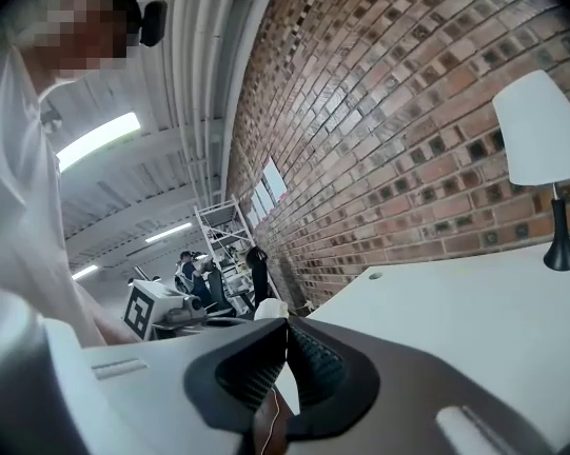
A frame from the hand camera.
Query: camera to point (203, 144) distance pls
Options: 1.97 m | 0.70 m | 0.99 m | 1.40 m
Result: 1.97 m
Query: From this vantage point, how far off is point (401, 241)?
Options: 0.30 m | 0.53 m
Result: 0.53 m
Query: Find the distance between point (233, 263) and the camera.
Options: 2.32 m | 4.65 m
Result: 2.32 m
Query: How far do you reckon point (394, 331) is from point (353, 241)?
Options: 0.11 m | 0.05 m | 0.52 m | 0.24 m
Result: 0.52 m
